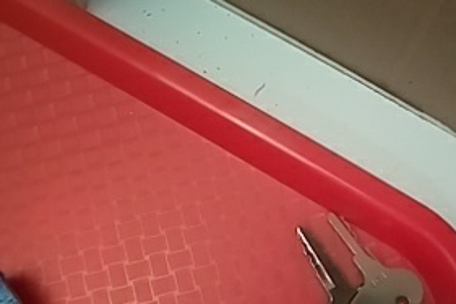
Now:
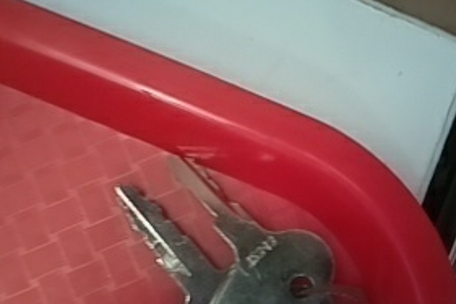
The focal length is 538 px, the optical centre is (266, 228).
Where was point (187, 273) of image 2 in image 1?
[332, 285]
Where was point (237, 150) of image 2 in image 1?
[374, 216]
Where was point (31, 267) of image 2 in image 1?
[236, 267]
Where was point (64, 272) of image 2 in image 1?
[256, 273]
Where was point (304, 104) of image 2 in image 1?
[412, 194]
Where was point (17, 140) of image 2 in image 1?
[237, 190]
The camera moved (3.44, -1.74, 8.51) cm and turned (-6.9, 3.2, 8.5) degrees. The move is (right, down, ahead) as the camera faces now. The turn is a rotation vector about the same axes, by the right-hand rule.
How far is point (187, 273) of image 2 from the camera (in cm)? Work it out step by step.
Same point in image 1: (332, 285)
Lens distortion: small
Without the rotation = (332, 285) rotated by (6.9, -3.2, -8.5) degrees = (304, 212)
Disparity in x = 304 - 187 = 117 px
Pixels from centre = 304 - 266 = 38 px
Depth = (focal length · move right - pixels from centre · move ahead) / disparity = (538 · 3.44 - 38 · 8.51) / 117 = (1850.72 - 323.38) / 117 = 1527.34 / 117 = 13.1 cm
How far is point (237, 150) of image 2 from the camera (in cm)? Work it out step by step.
Same point in image 1: (374, 216)
Lens distortion: small
Without the rotation = (374, 216) rotated by (6.9, -3.2, -8.5) degrees = (336, 138)
Disparity in x = 336 - 237 = 99 px
Pixels from centre = 336 - 266 = 70 px
Depth = (focal length · move right - pixels from centre · move ahead) / disparity = (538 · 3.44 - 70 · 8.51) / 99 = (1850.72 - 595.7) / 99 = 1255.02 / 99 = 12.7 cm
